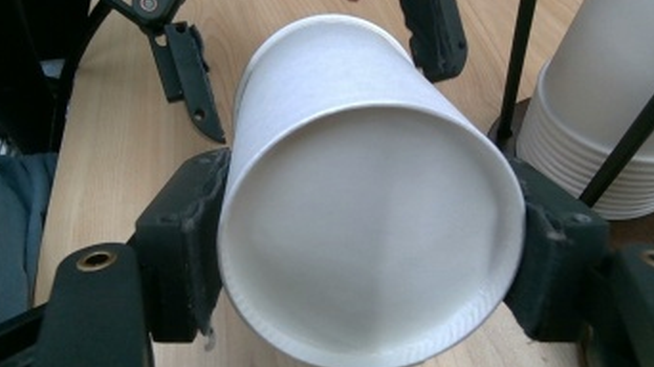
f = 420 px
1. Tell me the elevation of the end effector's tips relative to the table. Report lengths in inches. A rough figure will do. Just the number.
5
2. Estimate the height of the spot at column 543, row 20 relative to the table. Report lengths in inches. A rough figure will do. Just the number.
0
